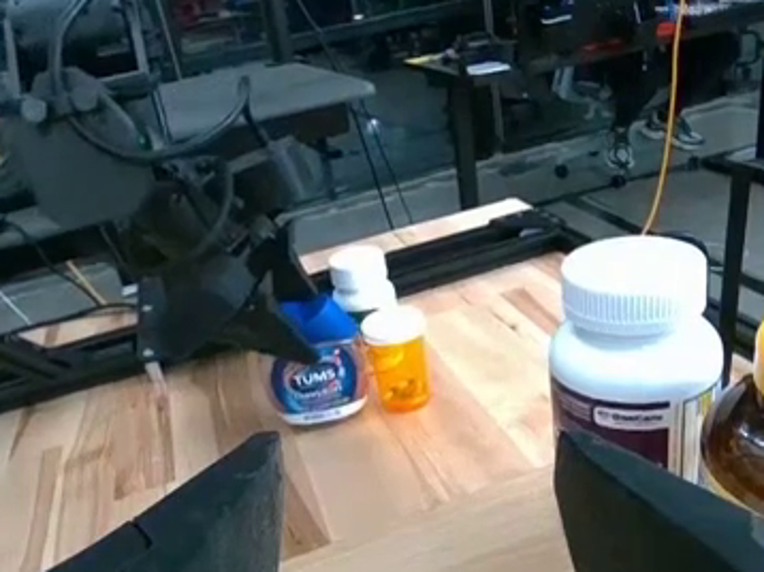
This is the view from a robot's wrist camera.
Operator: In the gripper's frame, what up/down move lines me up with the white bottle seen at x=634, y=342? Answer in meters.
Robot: The up/down offset of the white bottle seen at x=634, y=342 from the tool axis, in the gripper's frame, is 0.030 m down.
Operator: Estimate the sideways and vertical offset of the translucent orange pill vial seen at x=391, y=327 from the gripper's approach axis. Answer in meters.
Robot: Move the gripper 0.007 m right and 0.105 m down.
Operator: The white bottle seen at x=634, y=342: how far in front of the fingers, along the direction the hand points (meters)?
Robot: 0.132 m or so.
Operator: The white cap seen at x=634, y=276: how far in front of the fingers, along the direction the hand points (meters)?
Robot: 0.140 m or so.
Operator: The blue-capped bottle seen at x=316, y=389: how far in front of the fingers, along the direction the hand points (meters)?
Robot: 0.346 m or so.
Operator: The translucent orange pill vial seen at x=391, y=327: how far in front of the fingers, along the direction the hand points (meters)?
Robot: 0.360 m or so.
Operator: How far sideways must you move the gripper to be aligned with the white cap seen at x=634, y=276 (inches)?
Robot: 3.3 in right, approximately.
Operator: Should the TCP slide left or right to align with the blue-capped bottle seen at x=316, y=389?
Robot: Confirmed: left.
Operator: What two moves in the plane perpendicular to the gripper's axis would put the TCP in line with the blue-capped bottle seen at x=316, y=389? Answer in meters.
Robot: To line the gripper up with the blue-capped bottle seen at x=316, y=389 in its own frame, it should move 0.046 m left and 0.146 m down.
